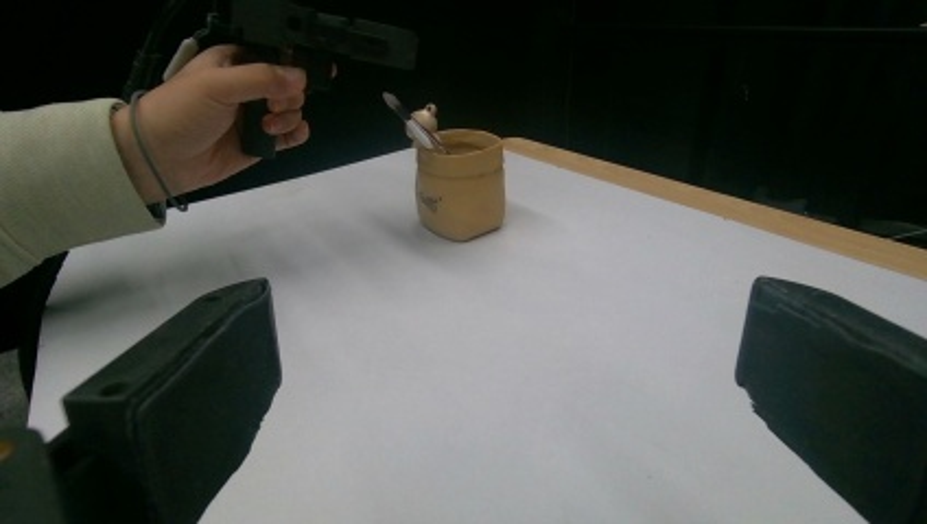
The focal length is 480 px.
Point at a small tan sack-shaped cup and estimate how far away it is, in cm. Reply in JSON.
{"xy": [462, 175], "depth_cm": 38.0}
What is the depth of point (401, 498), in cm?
20.4
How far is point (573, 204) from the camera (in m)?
0.466
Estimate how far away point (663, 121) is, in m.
1.445
